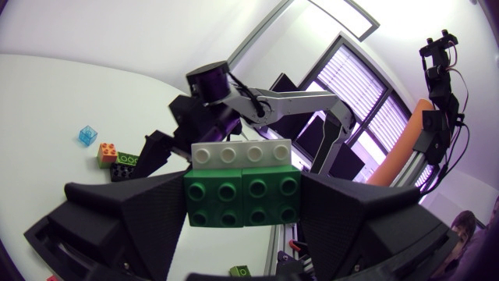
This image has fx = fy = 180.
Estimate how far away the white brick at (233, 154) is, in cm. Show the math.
Physical span ≈ 6.5 cm
Edges: (192, 156), (291, 152)
Span in the image = sqrt((291 - 192)^2 + (156 - 152)^2) = 99 px
Depth = focal length * physical span / span in the image = 180 * 6.5 / 99 = 11.8 cm
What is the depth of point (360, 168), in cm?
164.9
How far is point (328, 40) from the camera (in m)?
2.08
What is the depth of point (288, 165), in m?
0.11
